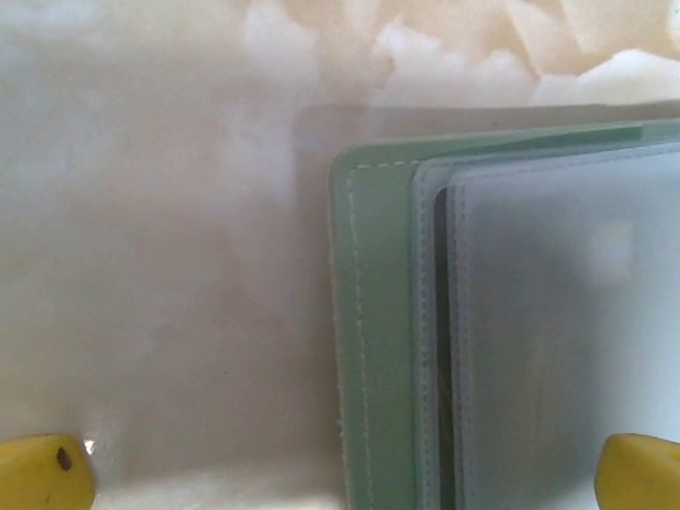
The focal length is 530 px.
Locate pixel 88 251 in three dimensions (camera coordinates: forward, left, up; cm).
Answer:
(8.5, 4.1, 0.1)

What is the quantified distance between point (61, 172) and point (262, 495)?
67 mm

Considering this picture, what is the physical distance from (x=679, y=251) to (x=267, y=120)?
82 mm

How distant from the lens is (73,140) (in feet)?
0.268

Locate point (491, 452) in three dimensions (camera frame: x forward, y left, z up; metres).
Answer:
(0.102, -0.029, -0.038)

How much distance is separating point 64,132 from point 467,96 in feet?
0.219

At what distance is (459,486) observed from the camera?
0.103 m

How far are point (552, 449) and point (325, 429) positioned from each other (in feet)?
0.148

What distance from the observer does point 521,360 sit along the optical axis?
10.0cm

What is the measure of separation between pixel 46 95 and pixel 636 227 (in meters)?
0.104

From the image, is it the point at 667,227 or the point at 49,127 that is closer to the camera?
the point at 49,127

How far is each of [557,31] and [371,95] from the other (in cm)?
3.6

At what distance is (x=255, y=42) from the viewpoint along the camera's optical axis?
0.085 m

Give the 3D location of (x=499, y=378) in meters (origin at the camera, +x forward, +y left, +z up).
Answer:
(0.100, -0.030, -0.023)

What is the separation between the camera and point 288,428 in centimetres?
9.7

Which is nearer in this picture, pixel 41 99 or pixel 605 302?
pixel 41 99

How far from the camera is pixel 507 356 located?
3.91 inches

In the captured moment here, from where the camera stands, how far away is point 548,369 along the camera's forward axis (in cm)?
10.1

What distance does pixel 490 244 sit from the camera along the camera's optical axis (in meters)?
0.095

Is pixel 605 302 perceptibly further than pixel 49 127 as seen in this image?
Yes

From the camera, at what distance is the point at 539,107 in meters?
0.096
